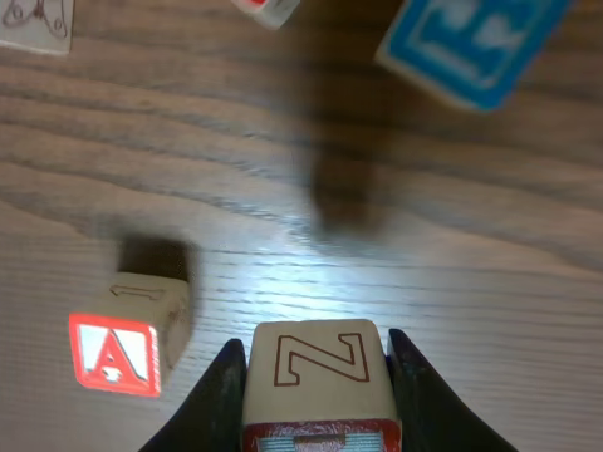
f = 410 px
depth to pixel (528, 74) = 11.9 centimeters.
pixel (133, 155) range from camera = 14.2 centimeters.
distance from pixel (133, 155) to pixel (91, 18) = 4.4 centimeters.
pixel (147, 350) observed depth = 13.2 centimeters.
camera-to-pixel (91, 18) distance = 12.9 centimeters.
